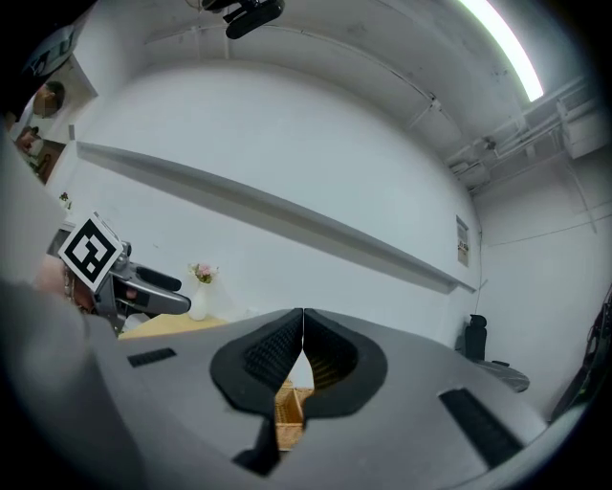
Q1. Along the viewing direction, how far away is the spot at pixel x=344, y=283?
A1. About 91.3 centimetres

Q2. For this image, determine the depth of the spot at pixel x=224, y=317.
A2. About 70.5 centimetres

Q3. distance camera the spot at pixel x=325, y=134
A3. About 89.9 centimetres

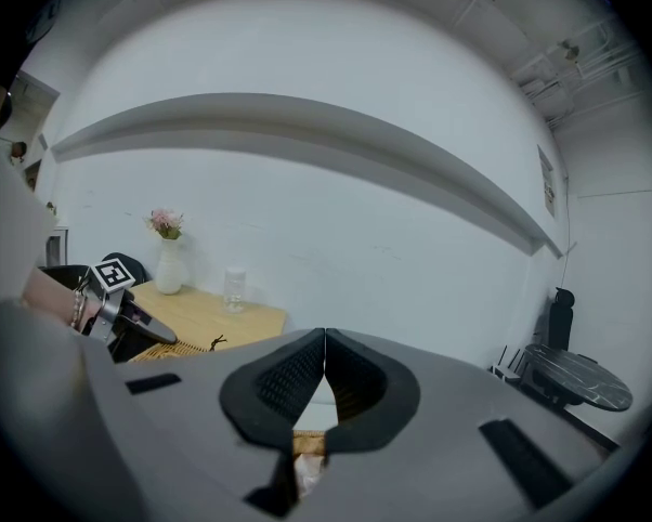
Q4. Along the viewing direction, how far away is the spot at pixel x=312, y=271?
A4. About 61.9 centimetres

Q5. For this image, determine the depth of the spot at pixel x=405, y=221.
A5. About 63.1 centimetres

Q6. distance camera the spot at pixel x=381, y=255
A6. About 63.9 centimetres

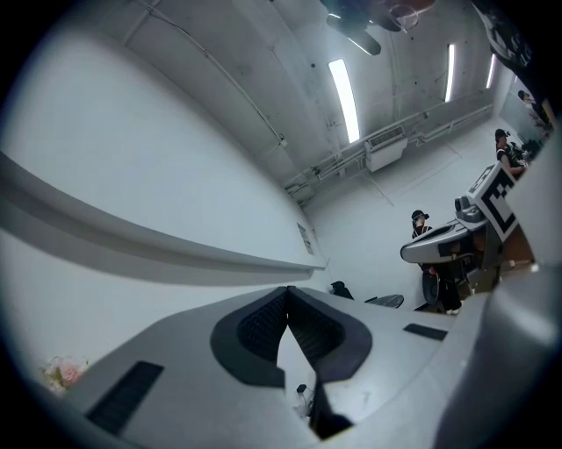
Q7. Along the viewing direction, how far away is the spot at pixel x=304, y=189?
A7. About 282.1 centimetres

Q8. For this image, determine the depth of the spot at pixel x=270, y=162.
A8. About 206.6 centimetres

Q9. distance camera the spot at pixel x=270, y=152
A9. About 174.2 centimetres

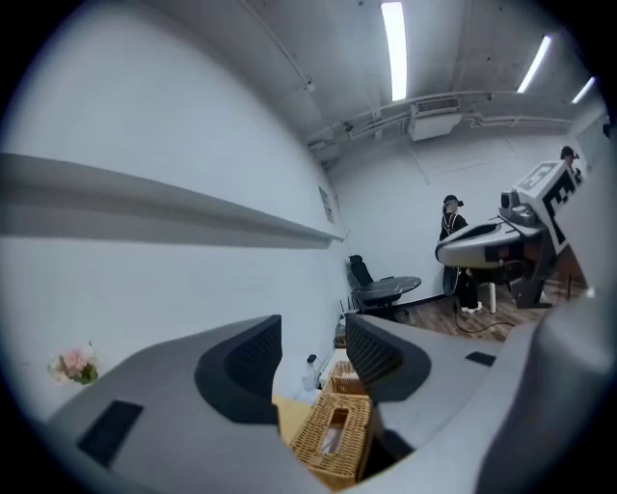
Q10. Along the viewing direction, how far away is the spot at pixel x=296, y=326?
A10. About 101.0 centimetres

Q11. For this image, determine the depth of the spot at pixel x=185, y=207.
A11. About 50.9 centimetres

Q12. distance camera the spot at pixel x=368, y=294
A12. About 137.4 centimetres

